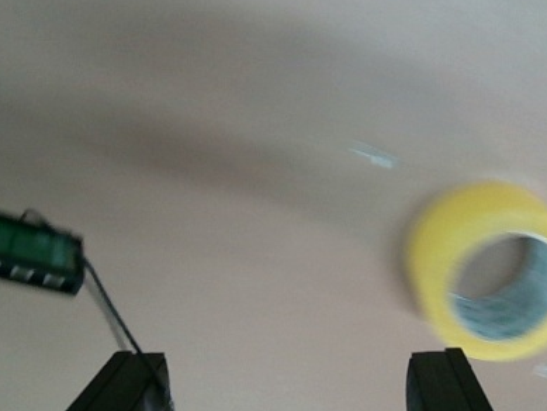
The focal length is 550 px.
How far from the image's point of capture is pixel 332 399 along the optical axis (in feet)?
1.422

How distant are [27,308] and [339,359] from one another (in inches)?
8.98

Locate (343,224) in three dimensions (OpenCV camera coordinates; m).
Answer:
(0.049, 0.013, 0.372)

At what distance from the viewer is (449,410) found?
128 mm

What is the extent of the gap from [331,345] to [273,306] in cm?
5.5

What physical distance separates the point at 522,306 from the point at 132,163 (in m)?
0.285

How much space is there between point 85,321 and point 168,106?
174 mm

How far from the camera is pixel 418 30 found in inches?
12.51

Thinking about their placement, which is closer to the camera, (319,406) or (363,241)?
(363,241)

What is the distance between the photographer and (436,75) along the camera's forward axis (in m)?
0.328

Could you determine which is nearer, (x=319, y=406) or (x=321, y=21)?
(x=321, y=21)

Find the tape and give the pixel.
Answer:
(501, 270)

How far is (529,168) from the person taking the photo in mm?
350

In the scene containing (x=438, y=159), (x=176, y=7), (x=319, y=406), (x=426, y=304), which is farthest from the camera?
(x=319, y=406)

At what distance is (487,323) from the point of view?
14.90 inches

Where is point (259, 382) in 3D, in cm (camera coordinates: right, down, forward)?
(-1.0, 13.5, 42.8)

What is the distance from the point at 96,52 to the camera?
1.083 ft

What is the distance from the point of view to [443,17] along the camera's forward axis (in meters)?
0.314
